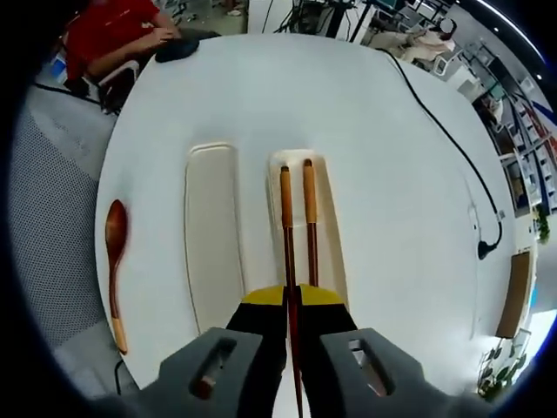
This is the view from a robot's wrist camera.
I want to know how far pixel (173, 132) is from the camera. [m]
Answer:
0.176
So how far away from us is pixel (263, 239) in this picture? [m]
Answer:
0.158
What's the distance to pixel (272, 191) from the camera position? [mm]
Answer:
171
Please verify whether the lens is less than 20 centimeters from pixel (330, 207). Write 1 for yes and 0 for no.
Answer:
1
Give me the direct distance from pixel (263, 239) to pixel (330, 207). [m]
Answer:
0.065
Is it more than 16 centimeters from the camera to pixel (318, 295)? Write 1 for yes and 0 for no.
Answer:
0
